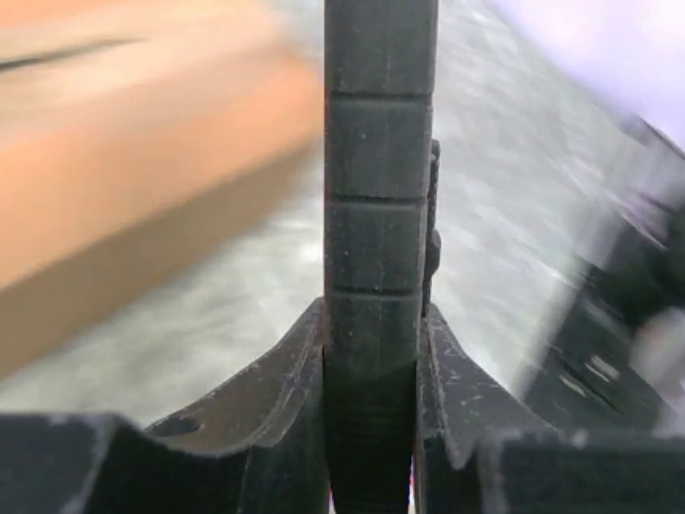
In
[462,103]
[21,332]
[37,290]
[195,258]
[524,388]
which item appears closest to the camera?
[37,290]

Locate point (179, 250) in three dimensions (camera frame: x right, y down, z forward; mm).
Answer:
(-85, -4, 336)

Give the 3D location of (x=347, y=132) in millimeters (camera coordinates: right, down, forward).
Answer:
(1, -18, 92)

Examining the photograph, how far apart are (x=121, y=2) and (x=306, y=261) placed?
0.188 meters

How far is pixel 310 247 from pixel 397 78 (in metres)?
0.339

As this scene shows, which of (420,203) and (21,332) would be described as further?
(21,332)

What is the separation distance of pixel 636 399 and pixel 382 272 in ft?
1.534

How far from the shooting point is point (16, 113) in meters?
0.261

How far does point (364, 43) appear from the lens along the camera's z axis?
87 mm

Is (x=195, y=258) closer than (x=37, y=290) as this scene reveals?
No

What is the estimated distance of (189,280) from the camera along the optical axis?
1.240 ft

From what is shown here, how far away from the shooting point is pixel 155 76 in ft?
0.969

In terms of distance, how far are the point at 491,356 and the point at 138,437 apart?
435mm

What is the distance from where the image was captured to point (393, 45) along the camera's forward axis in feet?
0.284

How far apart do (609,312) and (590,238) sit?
0.268ft

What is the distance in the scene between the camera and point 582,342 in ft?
1.598

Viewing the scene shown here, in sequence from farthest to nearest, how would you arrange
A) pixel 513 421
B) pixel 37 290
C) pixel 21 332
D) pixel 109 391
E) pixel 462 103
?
pixel 462 103, pixel 109 391, pixel 21 332, pixel 37 290, pixel 513 421

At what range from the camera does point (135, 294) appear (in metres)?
0.349

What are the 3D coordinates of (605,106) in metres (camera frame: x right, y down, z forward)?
(0.303, -0.173, 0.683)

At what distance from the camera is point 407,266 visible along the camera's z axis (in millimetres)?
97

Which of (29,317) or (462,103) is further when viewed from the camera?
(462,103)

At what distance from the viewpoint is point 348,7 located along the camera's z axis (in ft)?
0.281

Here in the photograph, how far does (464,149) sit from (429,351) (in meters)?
0.459
